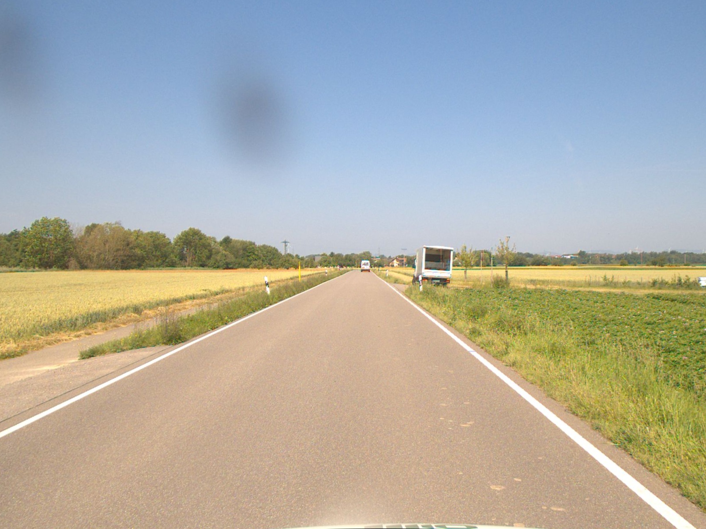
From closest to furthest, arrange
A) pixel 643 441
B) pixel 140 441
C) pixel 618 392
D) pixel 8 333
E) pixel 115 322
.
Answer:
pixel 643 441, pixel 140 441, pixel 618 392, pixel 8 333, pixel 115 322

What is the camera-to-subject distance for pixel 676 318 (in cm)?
1989

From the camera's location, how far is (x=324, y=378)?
9.32m

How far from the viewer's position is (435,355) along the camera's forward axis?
38.4ft

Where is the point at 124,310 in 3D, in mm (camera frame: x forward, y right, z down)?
(28076, -8862, 1694)

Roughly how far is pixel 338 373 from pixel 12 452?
4459 mm

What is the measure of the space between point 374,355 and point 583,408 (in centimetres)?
475

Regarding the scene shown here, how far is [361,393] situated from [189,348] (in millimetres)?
6164

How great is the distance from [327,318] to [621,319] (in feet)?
27.2

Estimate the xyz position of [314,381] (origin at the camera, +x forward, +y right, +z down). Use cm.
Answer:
(912, -49, 143)

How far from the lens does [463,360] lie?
11.2 metres

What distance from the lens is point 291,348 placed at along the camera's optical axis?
1284cm

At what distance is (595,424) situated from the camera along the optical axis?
272 inches

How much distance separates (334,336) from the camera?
1480cm

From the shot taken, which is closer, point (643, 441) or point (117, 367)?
point (643, 441)

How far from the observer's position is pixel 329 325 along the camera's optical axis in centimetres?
1733

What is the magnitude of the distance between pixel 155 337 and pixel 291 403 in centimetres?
770

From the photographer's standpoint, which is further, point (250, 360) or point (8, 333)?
point (8, 333)

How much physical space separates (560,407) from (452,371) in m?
2.52

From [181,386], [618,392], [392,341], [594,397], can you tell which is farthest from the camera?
[392,341]

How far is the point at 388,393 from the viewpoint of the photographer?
27.5 ft

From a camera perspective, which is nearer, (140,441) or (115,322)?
(140,441)

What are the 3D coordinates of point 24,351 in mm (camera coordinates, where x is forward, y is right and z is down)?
(16184, -7304, 1837)
